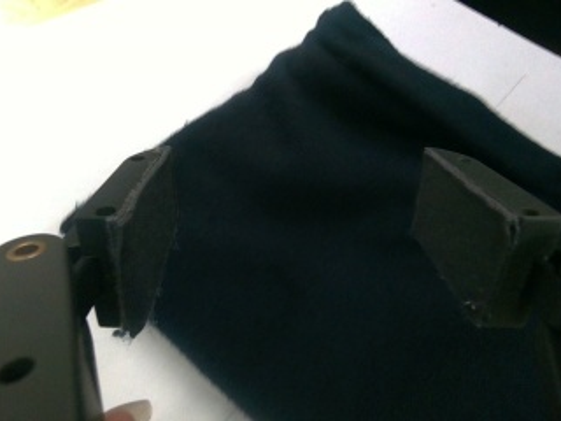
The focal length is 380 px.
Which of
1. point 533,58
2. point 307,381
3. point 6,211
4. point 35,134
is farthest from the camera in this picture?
point 533,58

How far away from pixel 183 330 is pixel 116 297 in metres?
0.113

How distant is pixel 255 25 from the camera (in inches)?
13.24

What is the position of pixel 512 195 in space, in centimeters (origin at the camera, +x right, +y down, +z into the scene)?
(5.2, -0.3, 8.6)

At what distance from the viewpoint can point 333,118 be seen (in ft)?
0.837

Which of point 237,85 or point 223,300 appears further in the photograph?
point 237,85

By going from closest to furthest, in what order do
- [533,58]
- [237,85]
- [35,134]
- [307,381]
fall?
1. [307,381]
2. [35,134]
3. [237,85]
4. [533,58]

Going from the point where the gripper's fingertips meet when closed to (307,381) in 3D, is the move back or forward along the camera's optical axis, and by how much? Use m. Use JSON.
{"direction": "forward", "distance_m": 0.067}

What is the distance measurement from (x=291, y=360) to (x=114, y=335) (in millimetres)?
86

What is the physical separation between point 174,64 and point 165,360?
220 millimetres

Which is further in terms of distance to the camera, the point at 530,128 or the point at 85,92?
the point at 530,128

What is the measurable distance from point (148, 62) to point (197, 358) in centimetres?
22.4

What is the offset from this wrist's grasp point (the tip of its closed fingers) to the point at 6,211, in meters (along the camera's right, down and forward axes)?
(-0.156, 0.005, 0.100)

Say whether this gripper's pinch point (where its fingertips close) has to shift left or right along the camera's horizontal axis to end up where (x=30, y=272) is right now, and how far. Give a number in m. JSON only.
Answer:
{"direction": "left", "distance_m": 0.047}

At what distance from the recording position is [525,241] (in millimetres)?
78

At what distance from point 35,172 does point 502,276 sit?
244 millimetres

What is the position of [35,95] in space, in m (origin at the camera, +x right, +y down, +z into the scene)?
(-0.168, -0.079, 0.255)

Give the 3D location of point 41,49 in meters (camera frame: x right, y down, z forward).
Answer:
(-0.180, -0.120, 0.279)

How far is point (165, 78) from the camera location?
285 mm

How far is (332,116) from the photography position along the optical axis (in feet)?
0.839

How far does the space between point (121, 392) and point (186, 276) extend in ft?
0.196

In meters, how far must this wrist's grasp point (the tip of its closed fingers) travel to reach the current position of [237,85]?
0.210

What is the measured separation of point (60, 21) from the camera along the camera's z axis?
0.299 m

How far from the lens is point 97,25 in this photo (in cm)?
30.3

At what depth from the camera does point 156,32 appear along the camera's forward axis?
0.311 metres

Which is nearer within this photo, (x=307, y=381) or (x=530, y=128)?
(x=307, y=381)

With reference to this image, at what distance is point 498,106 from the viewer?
32.4 cm
